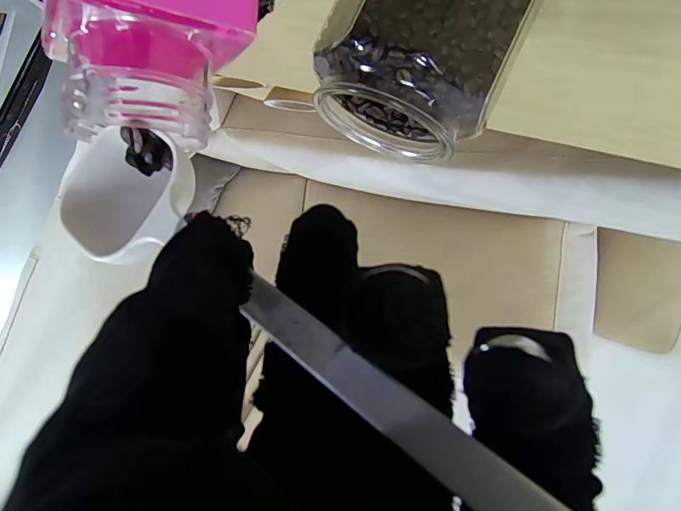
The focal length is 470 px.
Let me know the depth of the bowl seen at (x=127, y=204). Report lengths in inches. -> 5
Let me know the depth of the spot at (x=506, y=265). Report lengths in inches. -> 23
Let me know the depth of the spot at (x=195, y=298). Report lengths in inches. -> 3
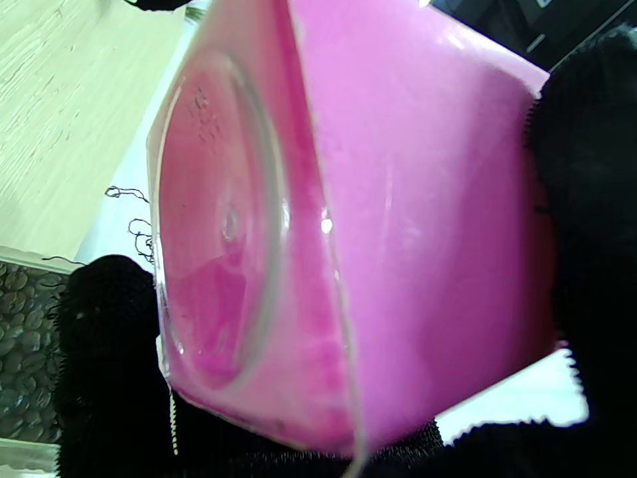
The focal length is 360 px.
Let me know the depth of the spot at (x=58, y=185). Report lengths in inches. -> 15
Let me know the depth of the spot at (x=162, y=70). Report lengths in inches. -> 29
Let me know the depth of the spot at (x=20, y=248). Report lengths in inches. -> 13
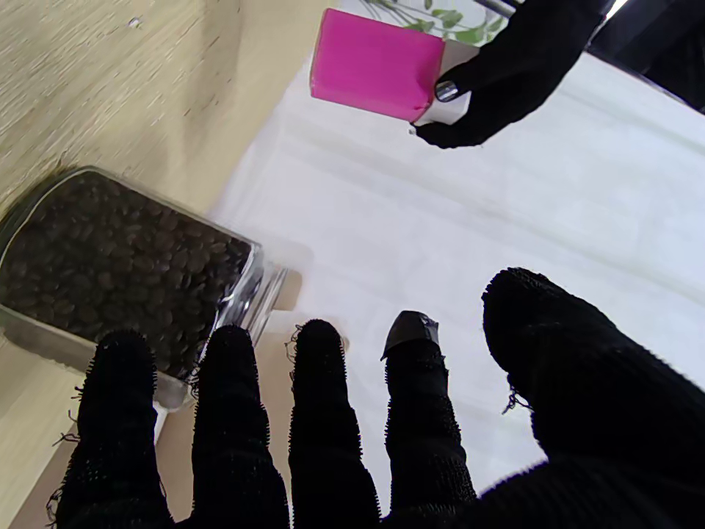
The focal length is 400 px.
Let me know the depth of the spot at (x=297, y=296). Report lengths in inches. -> 24
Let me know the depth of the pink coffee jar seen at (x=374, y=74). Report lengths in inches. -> 12
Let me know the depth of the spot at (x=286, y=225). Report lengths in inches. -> 26
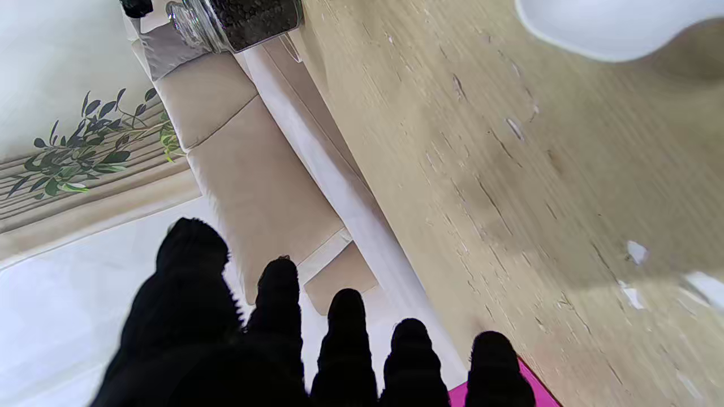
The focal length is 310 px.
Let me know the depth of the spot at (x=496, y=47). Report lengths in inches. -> 6
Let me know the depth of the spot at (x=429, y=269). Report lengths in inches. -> 18
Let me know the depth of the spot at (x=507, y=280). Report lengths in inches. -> 10
